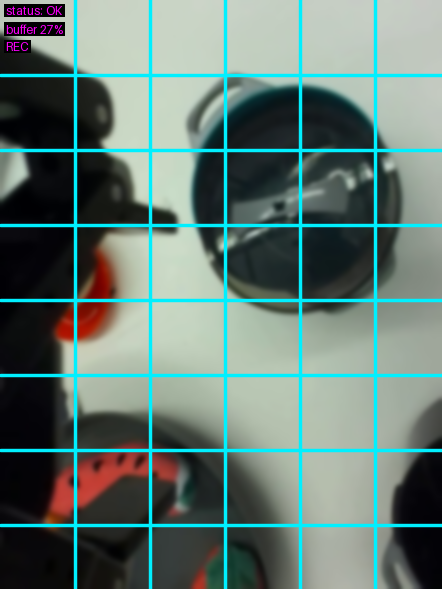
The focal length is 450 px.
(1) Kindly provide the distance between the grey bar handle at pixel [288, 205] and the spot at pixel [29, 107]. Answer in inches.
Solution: Around 6.3 inches.
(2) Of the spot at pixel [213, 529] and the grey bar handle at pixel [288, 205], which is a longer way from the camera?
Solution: That would be the spot at pixel [213, 529].
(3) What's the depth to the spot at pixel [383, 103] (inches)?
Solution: Approximately 11.6 inches.
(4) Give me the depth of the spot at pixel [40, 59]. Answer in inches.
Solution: 3.4 inches, roughly.
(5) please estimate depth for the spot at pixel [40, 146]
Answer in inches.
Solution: Around 4.3 inches.
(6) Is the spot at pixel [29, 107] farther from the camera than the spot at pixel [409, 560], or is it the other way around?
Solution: The spot at pixel [409, 560], by depth.
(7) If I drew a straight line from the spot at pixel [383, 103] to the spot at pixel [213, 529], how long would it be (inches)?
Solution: 13.4 inches or so.
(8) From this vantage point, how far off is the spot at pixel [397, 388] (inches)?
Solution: It's 12.2 inches away.
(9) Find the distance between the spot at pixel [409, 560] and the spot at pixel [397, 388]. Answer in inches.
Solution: Straight line: 4.1 inches.
